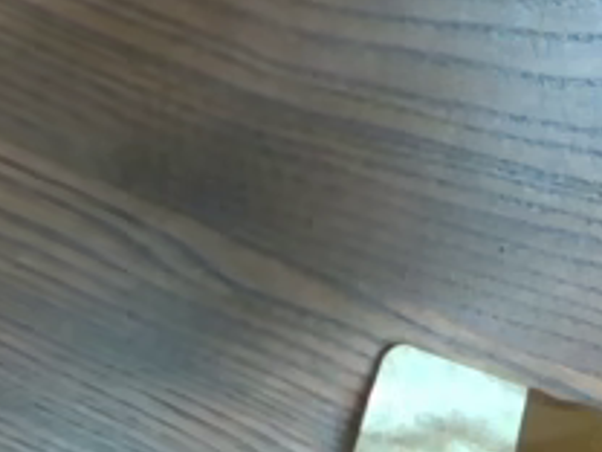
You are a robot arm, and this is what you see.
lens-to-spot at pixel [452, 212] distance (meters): 0.270
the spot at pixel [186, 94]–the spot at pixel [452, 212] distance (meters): 0.083
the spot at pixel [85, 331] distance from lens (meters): 0.285
